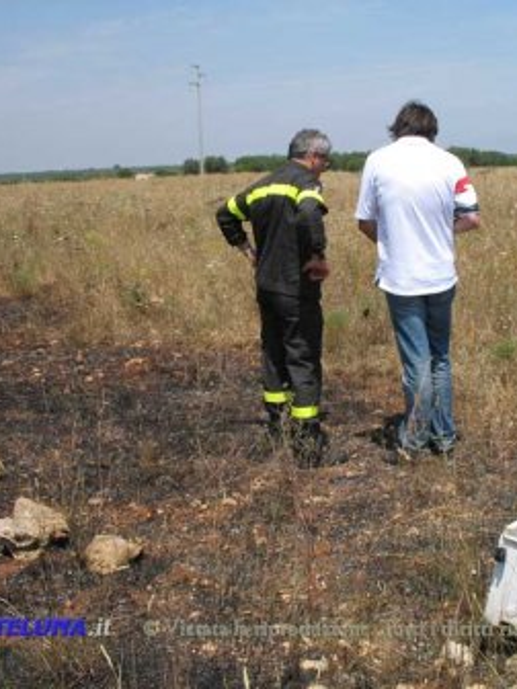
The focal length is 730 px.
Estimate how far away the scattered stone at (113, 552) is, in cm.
298.7
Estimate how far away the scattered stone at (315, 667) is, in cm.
238.1
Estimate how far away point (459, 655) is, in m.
2.346
